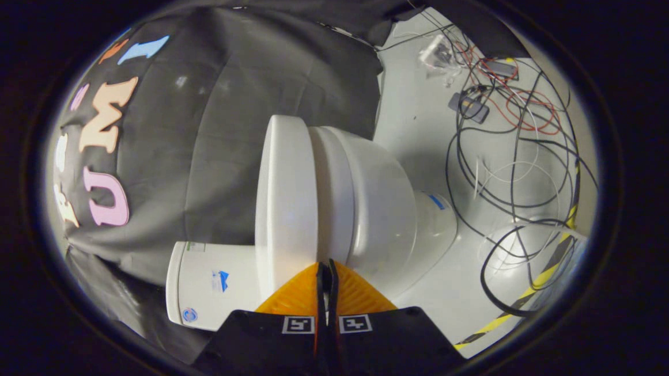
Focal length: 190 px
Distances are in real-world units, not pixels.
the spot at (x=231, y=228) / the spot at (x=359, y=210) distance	66.2 centimeters
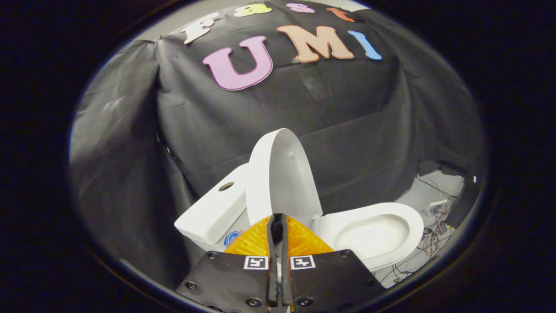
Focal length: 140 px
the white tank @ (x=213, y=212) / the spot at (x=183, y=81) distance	69.5 centimeters
